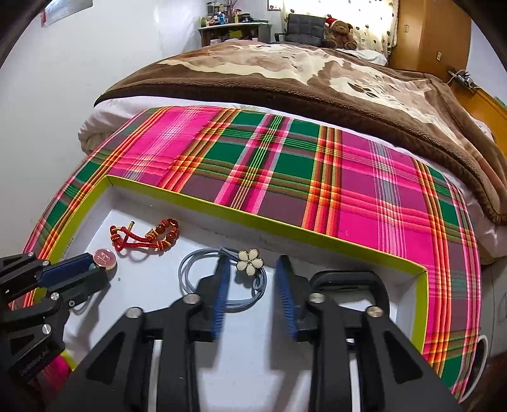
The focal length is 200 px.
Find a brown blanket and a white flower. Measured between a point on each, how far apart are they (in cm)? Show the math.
Brown blanket: at (224, 72), depth ≈ 52.1 cm
White flower: at (249, 260), depth ≈ 11.6 cm
Difference in the image plane ≈ 50.4 cm
Depth difference = 52.1 − 11.6 = 40.5 cm
Distance = √(difference in the image plane² + depth difference²) = √(50.4² + 40.5²) = 64.7 cm
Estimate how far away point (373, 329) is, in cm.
5.4
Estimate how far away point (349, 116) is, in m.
0.30
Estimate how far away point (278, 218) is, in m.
0.15
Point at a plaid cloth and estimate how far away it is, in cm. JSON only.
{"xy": [333, 182], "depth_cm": 17.4}
